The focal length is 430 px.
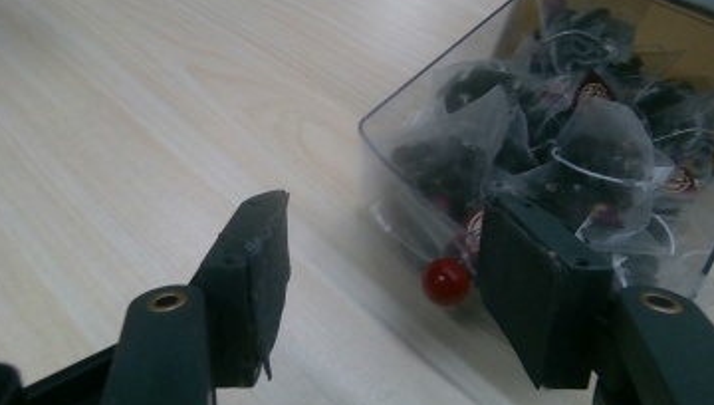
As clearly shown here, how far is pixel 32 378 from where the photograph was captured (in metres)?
0.148

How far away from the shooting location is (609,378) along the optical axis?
0.230 ft

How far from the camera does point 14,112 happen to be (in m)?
0.226

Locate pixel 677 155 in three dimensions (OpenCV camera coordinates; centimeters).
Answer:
(14.2, -2.1, 19.4)

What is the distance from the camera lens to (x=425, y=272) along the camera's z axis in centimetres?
15.9

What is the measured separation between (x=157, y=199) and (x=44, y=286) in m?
0.058

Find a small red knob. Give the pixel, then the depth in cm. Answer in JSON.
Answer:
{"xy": [445, 280], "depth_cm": 15.6}

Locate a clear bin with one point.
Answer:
[560, 124]

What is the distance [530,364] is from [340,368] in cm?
10.1

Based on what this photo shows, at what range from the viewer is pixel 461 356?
6.96 inches

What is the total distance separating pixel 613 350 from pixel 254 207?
7.1 cm

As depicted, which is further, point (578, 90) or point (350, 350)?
point (578, 90)

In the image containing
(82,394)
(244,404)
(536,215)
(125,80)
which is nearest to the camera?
(82,394)

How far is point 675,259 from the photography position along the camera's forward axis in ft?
0.485

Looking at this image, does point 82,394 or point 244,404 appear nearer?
point 82,394

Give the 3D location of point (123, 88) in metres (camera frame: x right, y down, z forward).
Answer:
(-0.139, -0.068, 0.250)

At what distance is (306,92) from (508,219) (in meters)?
0.205

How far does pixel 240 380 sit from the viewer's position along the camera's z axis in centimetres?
7.7

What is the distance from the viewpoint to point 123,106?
24.1 centimetres
